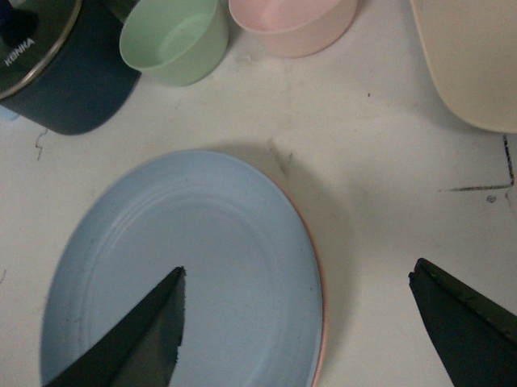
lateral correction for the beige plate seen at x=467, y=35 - Right.
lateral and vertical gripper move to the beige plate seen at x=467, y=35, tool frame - 141 mm right, then 56 mm up.
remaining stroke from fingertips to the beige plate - 181 mm.
